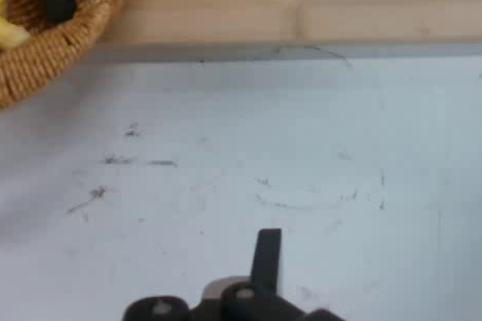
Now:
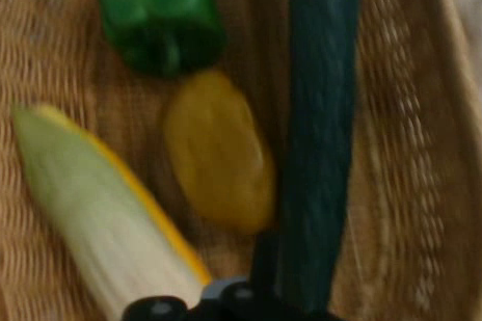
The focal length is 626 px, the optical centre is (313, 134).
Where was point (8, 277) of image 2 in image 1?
out of view
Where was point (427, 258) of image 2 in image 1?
out of view
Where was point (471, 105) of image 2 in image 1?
out of view
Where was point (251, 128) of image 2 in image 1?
out of view
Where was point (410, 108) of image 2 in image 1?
out of view
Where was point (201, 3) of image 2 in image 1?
out of view
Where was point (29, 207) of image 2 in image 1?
out of view
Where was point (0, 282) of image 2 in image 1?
out of view
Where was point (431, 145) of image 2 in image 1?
out of view
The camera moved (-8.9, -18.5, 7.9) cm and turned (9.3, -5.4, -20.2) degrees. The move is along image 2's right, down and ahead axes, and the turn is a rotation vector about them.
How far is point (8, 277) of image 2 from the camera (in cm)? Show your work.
In image 1: out of view, so can't triangulate
Depth by eye ≈ 32.3 cm
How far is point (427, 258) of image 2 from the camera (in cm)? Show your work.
In image 1: out of view, so can't triangulate
Depth by eye ≈ 32.5 cm
